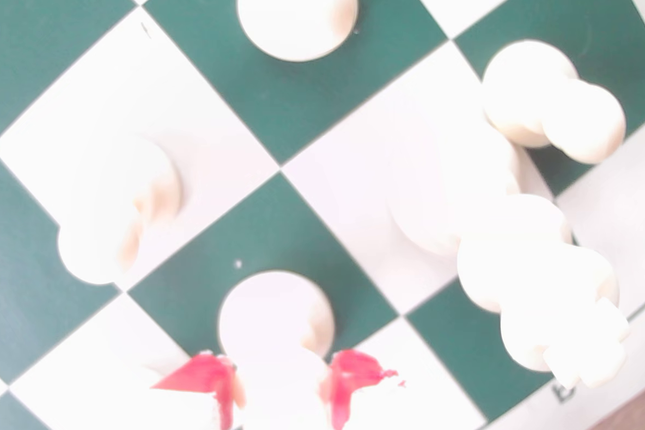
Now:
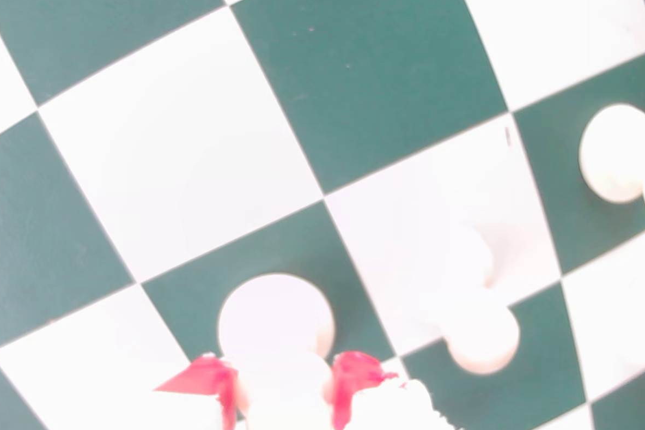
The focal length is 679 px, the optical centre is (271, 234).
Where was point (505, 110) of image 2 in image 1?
[134, 5]
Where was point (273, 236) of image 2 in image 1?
out of view
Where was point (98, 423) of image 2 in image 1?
out of view
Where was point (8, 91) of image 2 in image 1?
out of view
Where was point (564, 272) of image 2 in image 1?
[282, 159]
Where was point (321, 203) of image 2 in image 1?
out of view
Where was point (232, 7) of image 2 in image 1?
out of view
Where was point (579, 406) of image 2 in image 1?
[391, 321]
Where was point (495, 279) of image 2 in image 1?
[194, 186]
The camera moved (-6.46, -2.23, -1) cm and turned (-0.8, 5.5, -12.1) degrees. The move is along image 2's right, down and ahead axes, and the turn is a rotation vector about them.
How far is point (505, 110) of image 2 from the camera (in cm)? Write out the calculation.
Same point in image 1: (134, 5)
Lens distortion: too large to triangulate
Depth ≈ 11.0 cm
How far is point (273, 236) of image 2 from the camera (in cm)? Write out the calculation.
Same point in image 1: out of view, so can't triangulate
Depth ≈ 11.8 cm
